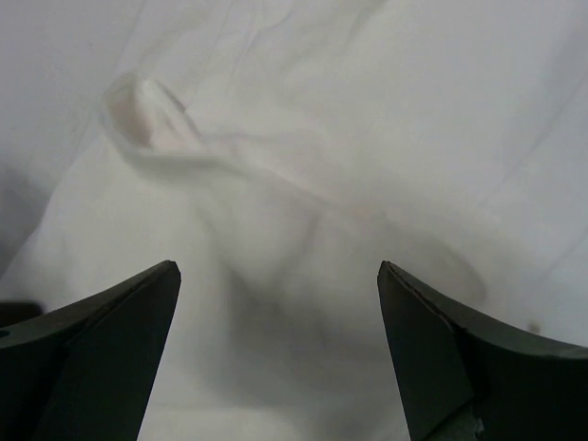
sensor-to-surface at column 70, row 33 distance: 26 centimeters
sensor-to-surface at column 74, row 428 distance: 8 centimeters
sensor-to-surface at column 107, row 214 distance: 25 centimeters
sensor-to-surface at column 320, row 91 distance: 21 centimeters
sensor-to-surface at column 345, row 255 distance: 21 centimeters
